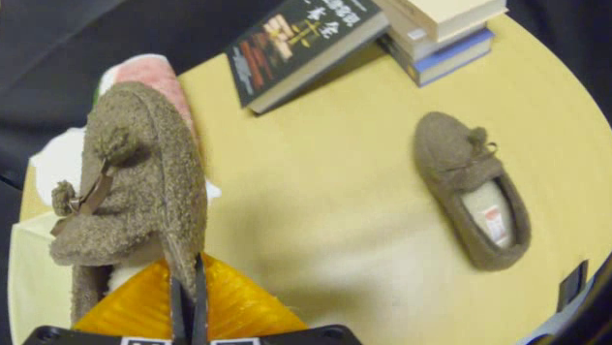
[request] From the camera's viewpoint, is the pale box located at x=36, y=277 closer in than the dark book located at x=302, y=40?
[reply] yes
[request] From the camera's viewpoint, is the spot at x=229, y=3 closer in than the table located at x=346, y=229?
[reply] no
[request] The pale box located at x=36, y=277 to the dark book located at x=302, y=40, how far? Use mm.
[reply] Around 555 mm.
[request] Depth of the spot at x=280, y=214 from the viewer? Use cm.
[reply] Close to 40.9 cm.
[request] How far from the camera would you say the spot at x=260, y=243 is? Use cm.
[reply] It's 39.3 cm away.
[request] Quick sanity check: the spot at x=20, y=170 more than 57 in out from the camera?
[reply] no
